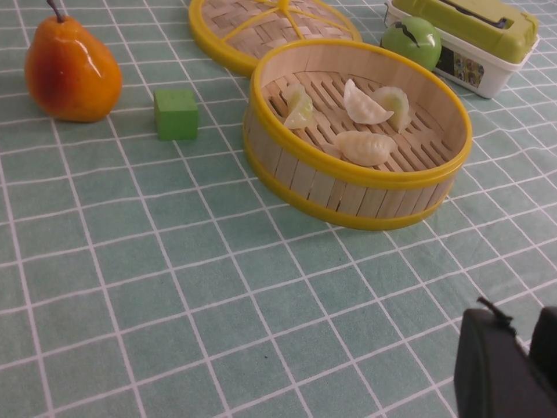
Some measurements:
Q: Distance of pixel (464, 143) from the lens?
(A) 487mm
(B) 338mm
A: (A) 487mm
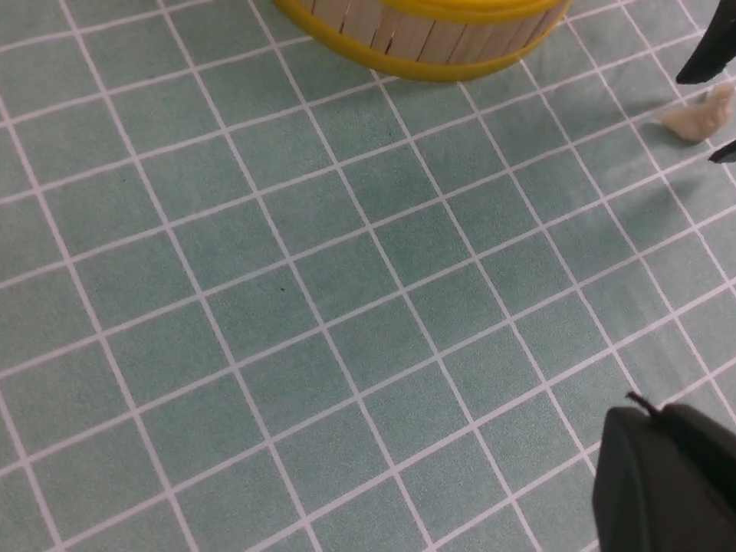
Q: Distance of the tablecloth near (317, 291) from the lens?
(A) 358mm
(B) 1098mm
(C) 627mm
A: (A) 358mm
